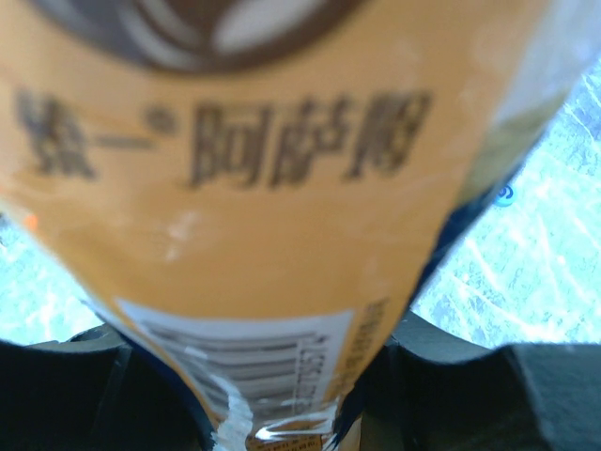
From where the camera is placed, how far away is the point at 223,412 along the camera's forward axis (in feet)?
0.258

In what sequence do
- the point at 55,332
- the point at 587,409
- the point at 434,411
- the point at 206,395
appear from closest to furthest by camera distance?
the point at 587,409, the point at 434,411, the point at 206,395, the point at 55,332

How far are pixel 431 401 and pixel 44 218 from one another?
0.198 ft

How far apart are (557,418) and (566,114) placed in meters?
0.558

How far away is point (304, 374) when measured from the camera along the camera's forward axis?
0.067 meters

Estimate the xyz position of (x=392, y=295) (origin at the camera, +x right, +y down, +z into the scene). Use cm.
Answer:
(1.5, 1.1, 6.0)

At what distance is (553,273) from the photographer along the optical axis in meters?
0.372

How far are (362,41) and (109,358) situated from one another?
2.38 inches

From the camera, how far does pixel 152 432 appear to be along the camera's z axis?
0.241 ft

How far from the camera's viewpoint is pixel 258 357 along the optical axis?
62mm

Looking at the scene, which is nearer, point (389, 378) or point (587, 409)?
point (587, 409)

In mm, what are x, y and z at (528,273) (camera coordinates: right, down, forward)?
(233, 47, 371)

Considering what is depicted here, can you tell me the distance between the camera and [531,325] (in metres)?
0.349

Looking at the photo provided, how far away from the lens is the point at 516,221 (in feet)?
1.301

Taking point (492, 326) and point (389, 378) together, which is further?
point (492, 326)

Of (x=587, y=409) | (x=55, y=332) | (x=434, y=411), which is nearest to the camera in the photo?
(x=587, y=409)

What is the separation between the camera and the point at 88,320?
1.116ft

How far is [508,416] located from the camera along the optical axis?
38mm

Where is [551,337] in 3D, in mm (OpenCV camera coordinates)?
(239, 104, 344)

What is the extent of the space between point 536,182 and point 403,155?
1.496 ft

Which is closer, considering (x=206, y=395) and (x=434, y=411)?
(x=434, y=411)

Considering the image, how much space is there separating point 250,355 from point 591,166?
0.519m
